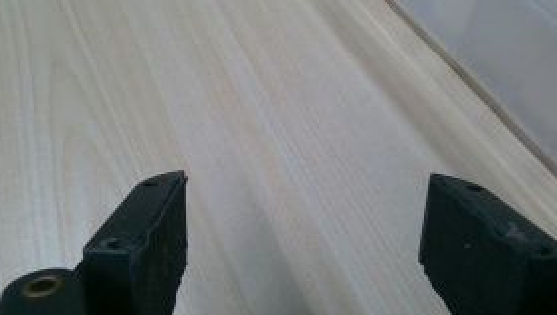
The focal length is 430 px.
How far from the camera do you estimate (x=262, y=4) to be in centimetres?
20.7

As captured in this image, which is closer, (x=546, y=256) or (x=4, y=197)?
(x=546, y=256)

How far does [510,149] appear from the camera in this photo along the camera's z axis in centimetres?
16.4

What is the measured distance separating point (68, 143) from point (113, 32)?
0.202 feet

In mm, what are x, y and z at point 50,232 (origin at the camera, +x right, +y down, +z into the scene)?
(-82, 27, 151)

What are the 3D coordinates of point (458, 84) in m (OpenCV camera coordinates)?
(0.074, -0.030, 0.180)

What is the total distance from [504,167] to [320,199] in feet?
0.23

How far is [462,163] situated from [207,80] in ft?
0.35

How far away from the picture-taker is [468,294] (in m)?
0.08

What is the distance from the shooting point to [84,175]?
0.532 feet

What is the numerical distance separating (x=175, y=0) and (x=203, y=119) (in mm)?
74

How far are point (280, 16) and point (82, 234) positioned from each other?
12.8cm

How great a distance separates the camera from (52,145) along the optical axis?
0.17 meters

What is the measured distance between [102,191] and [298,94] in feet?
0.28

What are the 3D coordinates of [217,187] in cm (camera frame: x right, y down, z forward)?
(-2.3, 1.1, 15.8)

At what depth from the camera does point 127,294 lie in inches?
2.55

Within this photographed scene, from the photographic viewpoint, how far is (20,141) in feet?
0.56

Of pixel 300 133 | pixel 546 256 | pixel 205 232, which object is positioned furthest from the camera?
pixel 300 133

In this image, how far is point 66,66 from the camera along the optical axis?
0.626 feet

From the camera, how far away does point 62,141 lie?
17.1 centimetres

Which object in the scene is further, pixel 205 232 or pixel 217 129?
pixel 217 129

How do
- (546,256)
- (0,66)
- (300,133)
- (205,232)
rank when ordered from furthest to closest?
(0,66), (300,133), (205,232), (546,256)
